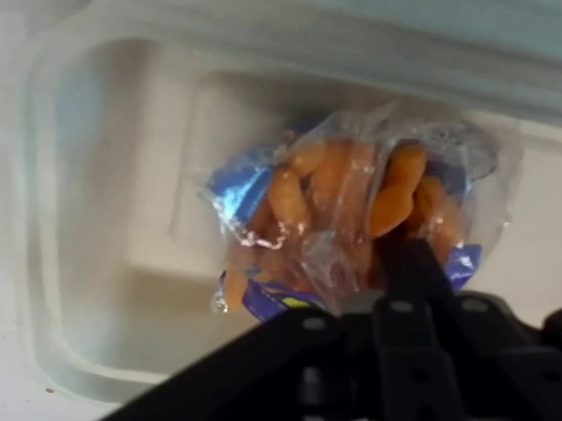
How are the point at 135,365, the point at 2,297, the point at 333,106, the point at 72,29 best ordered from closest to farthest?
1. the point at 72,29
2. the point at 333,106
3. the point at 135,365
4. the point at 2,297

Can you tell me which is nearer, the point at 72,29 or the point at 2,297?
the point at 72,29

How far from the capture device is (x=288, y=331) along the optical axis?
0.116 m

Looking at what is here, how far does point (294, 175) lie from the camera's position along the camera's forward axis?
17.4cm

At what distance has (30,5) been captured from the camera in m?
0.163

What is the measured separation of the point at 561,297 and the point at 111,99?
18.9 centimetres

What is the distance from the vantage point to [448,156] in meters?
0.172

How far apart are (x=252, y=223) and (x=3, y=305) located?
0.455 feet

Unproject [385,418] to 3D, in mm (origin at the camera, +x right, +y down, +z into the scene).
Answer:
(15, 29, 88)

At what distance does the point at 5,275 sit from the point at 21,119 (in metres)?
0.089

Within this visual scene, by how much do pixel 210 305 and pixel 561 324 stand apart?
0.153 metres

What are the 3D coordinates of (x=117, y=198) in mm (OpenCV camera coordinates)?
(-55, -4, 210)

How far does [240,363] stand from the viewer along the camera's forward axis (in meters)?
0.107

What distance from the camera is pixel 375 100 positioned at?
18.0 cm

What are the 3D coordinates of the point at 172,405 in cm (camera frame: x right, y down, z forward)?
(-1.7, 3.0, 9.6)

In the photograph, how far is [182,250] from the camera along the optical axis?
23.3cm

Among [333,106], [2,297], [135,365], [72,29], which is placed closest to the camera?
[72,29]

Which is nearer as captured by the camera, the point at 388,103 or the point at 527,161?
the point at 388,103

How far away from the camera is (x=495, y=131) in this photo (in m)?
0.185

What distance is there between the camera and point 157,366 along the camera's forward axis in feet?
0.777

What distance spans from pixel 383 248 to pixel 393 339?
0.049 m

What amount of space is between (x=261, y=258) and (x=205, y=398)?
0.087 meters
